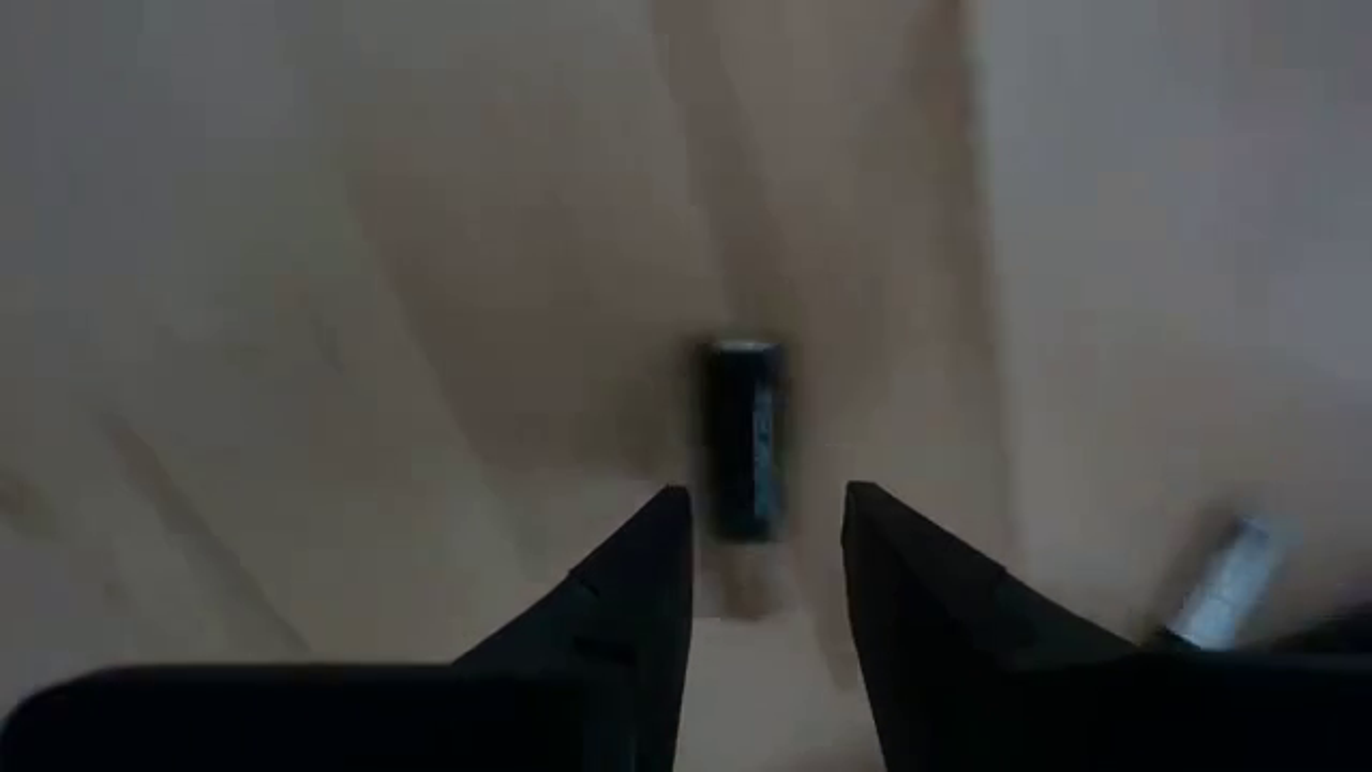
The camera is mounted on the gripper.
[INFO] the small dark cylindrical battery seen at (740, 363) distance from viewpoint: 110 mm
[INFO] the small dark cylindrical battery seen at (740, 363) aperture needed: 12 mm
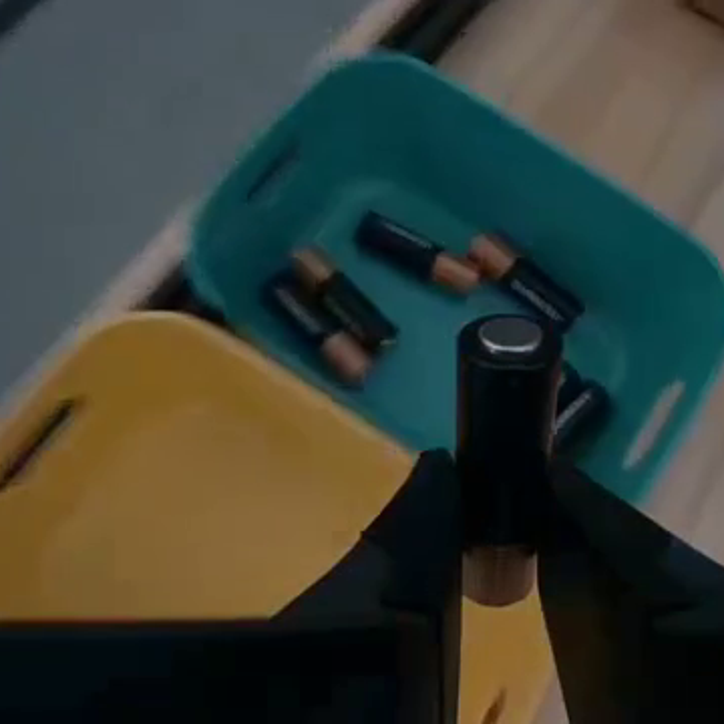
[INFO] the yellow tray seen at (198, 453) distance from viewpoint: 219 mm
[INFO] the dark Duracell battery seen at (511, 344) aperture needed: 13 mm
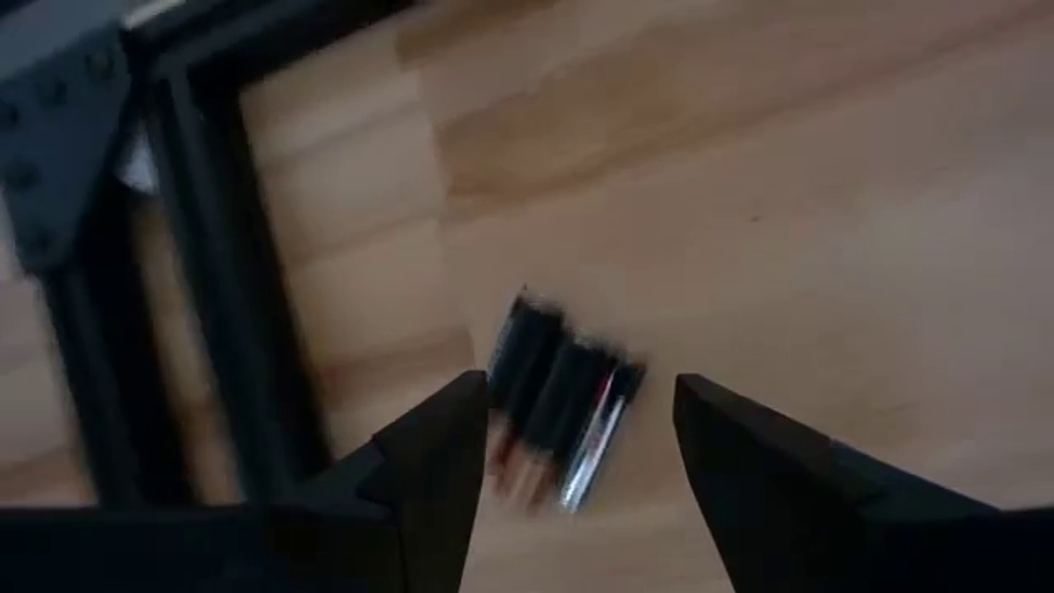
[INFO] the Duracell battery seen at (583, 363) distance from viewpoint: 145 mm
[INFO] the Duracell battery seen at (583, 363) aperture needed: 14 mm
